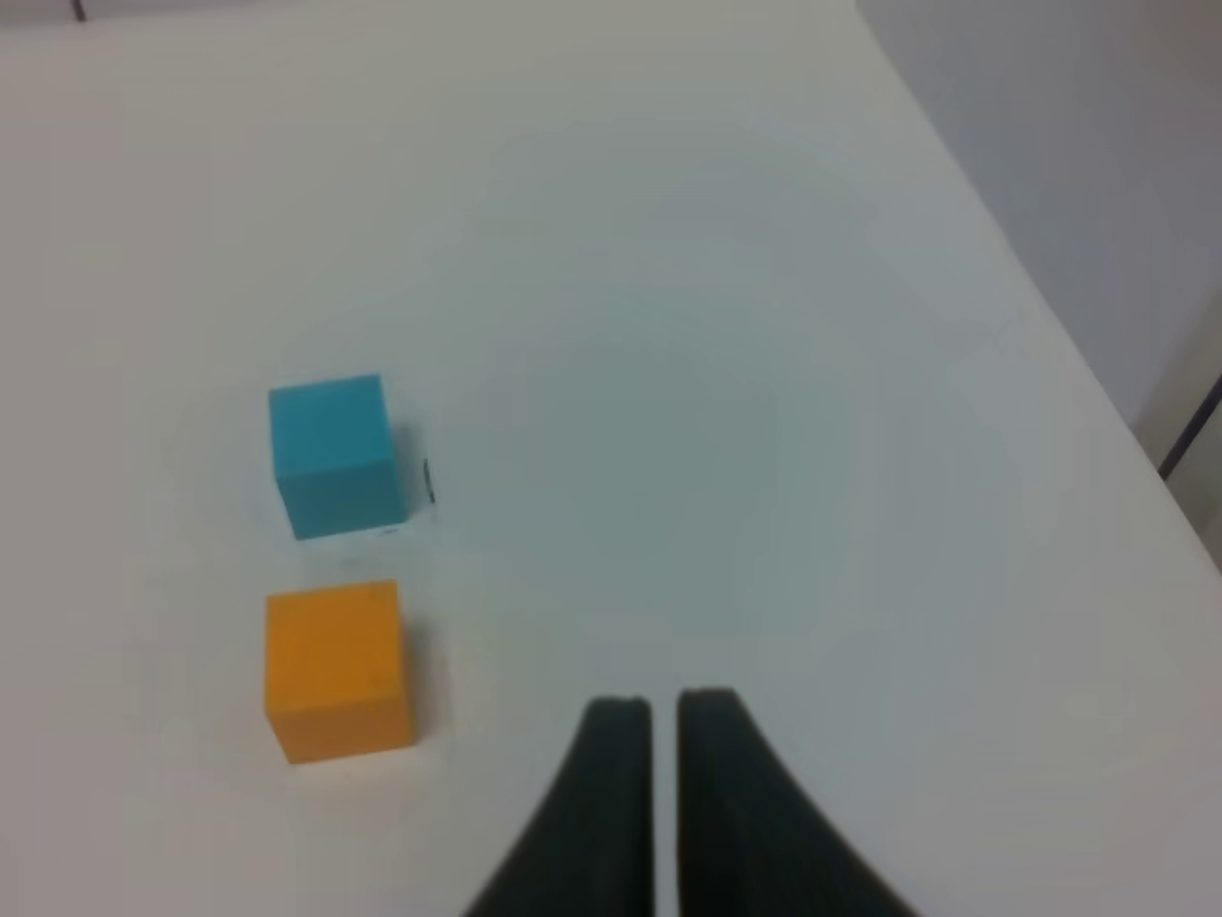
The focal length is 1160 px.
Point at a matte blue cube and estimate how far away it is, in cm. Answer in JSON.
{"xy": [333, 444], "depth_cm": 40.4}
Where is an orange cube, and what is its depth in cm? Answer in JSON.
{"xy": [337, 702], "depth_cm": 34.9}
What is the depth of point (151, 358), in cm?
48.4
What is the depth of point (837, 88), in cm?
62.6
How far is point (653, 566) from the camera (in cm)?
42.6
